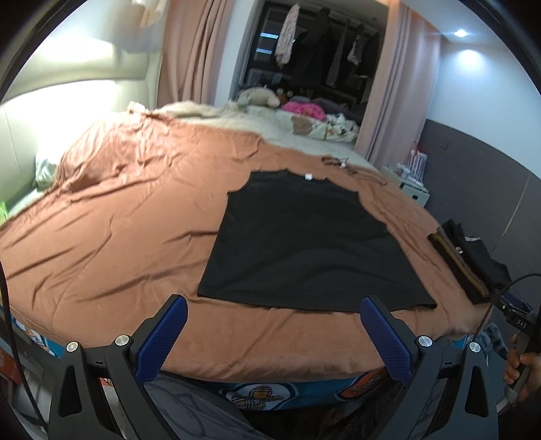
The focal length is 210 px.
### How far back from the lens is pixel (259,85)? Tell me briefly.
206.4 centimetres.

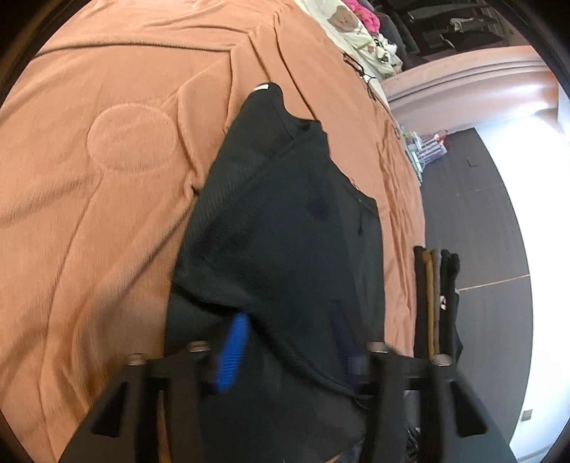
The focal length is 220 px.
### How far back from the lens is pixel (204,103)? Tell me briefly.
13.5 centimetres.

